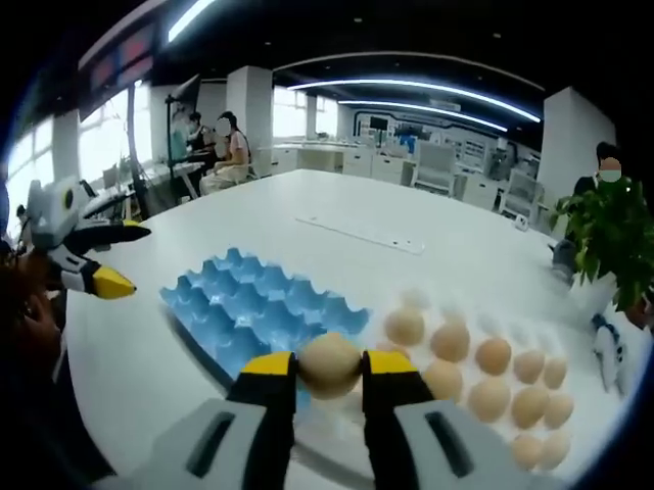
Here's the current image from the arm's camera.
Query: Of the two, the spot at (277,333) and the spot at (221,151), which one is farther back?
A: the spot at (221,151)
B: the spot at (277,333)
Result: A
Query: camera to the spot at (262,226) distance pls
A: 46.5 cm
B: 21.7 cm
Result: A
Query: The spot at (346,111) or the spot at (191,290), farther from camera?
A: the spot at (346,111)
B: the spot at (191,290)
Result: A
Query: i need the depth for the spot at (449,203)
A: 52.7 cm
B: 74.8 cm
C: 37.2 cm
Result: B
